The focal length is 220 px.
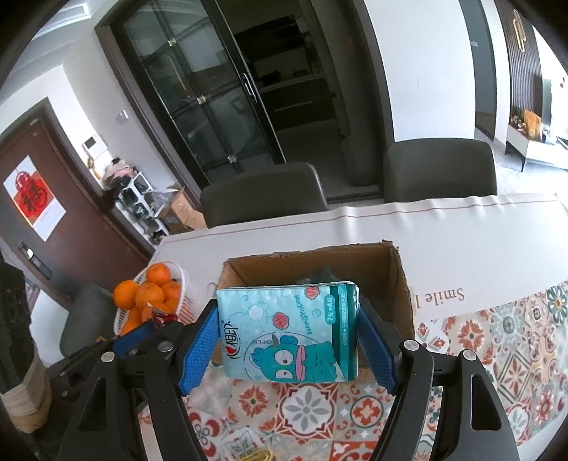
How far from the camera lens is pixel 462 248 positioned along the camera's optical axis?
0.35m

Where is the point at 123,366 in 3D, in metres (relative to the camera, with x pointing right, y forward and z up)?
(-0.070, 0.063, -0.052)

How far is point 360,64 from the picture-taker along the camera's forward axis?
0.93 metres

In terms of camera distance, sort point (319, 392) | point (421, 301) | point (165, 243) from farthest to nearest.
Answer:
point (165, 243), point (421, 301), point (319, 392)

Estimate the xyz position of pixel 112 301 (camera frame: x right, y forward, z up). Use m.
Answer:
(-0.726, 0.669, -0.238)

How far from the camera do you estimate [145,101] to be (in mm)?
1074

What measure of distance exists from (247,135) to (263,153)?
170mm

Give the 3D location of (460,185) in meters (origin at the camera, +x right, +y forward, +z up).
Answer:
(0.467, 0.439, 0.160)

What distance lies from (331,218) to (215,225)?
1.177ft

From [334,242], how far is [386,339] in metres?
0.40

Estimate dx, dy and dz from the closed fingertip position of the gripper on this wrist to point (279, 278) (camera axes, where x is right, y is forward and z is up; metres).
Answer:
(-0.013, 0.197, -0.014)

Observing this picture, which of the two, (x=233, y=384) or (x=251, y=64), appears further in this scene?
(x=251, y=64)

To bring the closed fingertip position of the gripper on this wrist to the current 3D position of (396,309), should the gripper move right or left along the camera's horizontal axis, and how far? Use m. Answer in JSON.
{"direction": "right", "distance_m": 0.144}

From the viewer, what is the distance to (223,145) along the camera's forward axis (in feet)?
4.65

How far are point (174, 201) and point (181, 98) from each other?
31.63 inches

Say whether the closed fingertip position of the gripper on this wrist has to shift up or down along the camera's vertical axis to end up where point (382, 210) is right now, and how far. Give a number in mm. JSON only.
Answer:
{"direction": "up", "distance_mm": 116}

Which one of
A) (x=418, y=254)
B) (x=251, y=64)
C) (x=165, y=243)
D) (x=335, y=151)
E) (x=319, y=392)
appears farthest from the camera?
(x=251, y=64)

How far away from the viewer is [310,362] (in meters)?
0.10

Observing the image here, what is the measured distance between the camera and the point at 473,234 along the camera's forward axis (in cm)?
34.9

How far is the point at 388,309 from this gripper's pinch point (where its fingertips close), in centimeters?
24.9

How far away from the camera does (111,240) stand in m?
1.54

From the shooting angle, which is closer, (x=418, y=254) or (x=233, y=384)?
(x=233, y=384)

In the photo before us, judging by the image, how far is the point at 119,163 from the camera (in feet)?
4.52

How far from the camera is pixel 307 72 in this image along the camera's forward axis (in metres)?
2.41

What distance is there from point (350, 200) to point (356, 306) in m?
1.64

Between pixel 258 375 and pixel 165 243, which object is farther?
pixel 165 243

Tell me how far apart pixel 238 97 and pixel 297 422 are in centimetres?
150.8
